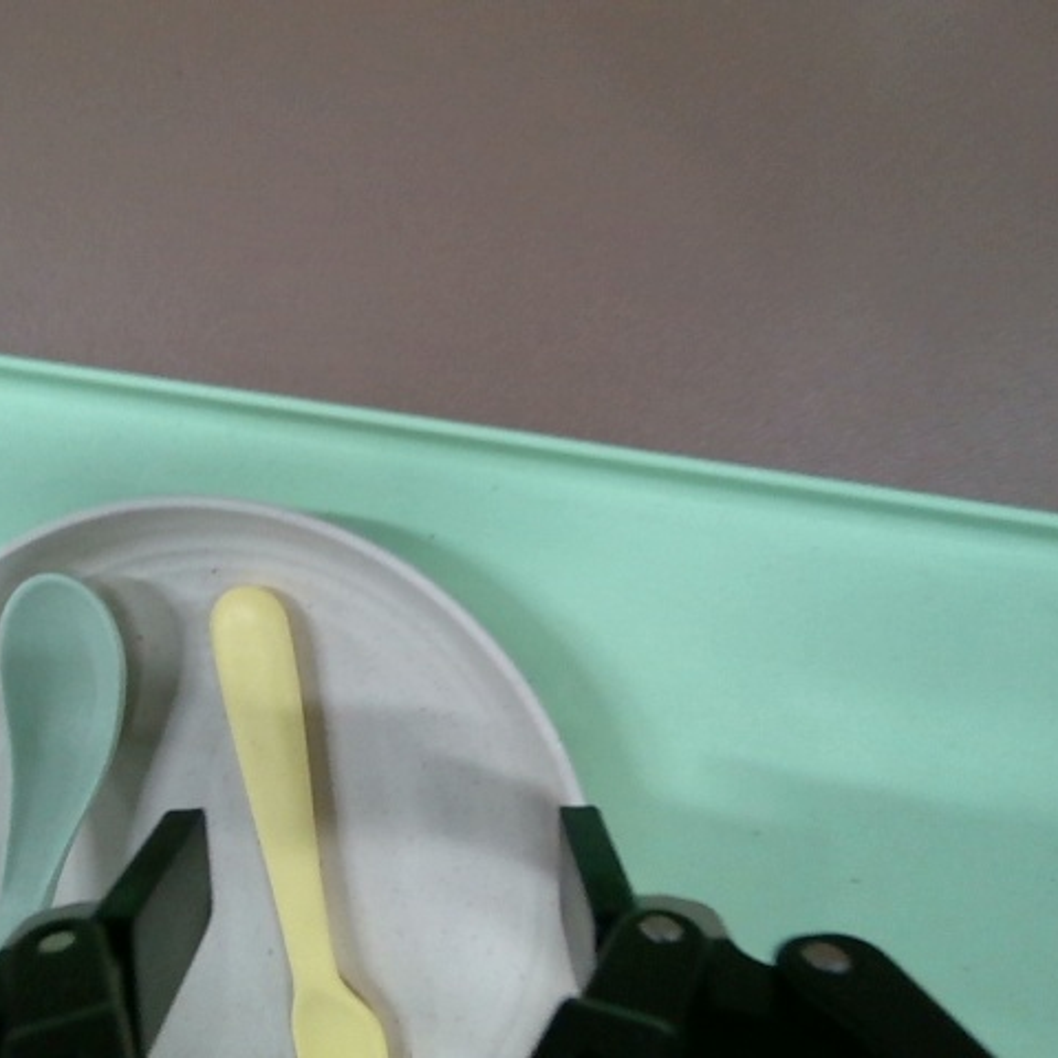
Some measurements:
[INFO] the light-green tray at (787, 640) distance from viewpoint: 21.1 centimeters.
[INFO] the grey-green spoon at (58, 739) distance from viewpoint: 22.1 centimeters.
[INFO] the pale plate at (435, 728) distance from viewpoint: 22.1 centimeters.
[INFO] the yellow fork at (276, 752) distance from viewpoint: 22.0 centimeters.
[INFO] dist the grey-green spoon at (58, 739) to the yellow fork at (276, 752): 5.7 centimeters.
